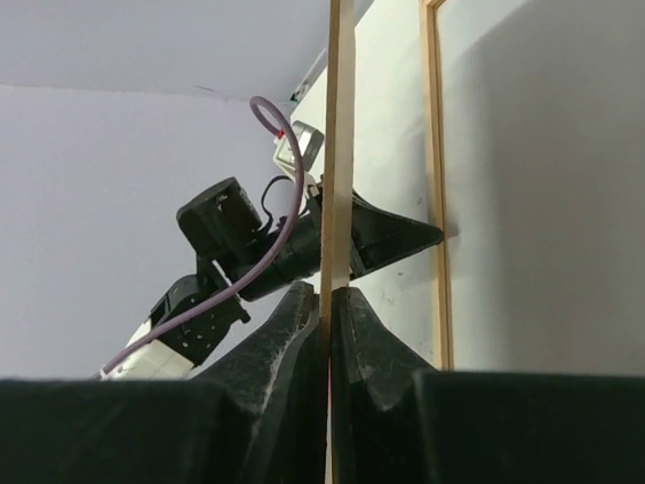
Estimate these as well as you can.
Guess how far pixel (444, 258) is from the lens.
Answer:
487 mm
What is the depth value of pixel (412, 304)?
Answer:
550 mm
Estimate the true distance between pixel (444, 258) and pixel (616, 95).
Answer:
222 mm
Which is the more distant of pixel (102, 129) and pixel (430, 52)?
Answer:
Pixel (102, 129)
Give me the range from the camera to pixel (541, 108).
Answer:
365 mm
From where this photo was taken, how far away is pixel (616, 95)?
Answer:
304 mm
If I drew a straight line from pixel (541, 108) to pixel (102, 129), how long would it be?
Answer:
786 mm
